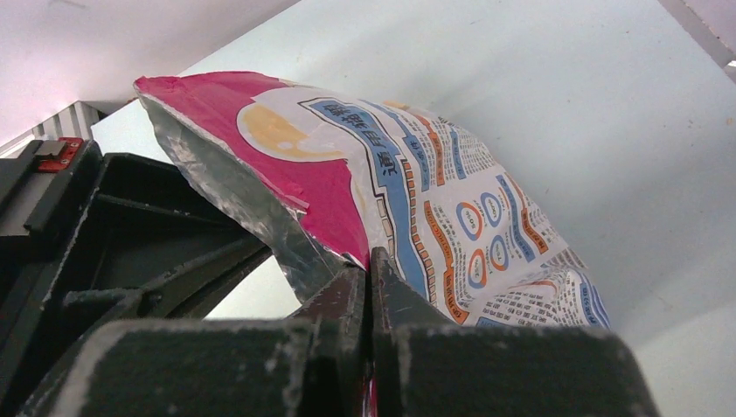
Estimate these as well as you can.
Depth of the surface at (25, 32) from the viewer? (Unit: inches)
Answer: Roughly 17.9 inches.
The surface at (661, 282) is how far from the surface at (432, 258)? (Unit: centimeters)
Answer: That's roughly 29.1 centimeters.
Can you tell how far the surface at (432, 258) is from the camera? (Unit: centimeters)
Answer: Roughly 19.0 centimeters.
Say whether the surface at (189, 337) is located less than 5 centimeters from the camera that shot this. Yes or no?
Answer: Yes
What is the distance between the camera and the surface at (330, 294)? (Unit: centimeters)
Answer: 9.5 centimeters or so.
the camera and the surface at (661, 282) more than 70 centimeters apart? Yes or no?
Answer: No
